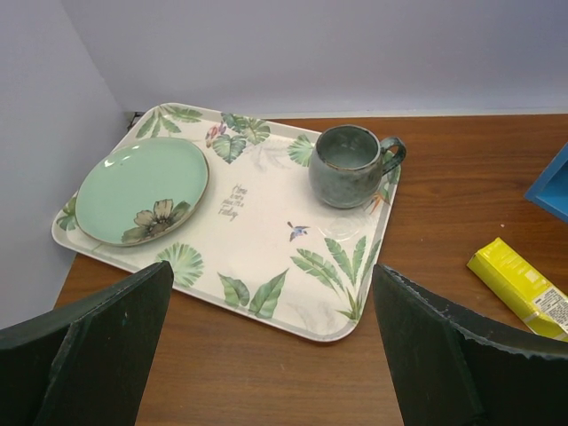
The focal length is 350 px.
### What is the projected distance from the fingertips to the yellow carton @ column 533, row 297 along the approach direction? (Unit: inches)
3.8 inches forward.

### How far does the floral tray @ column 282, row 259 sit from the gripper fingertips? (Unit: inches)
Approximately 11.7 inches.

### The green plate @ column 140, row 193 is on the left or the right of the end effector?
My answer: left.

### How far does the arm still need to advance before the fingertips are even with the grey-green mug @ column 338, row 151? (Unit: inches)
Something like 11.3 inches.

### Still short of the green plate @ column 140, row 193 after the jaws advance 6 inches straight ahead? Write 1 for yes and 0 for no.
1

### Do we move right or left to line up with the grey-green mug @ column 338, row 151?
Right, judging by the image.

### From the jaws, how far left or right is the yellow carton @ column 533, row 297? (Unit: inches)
Maybe 10.7 inches right.

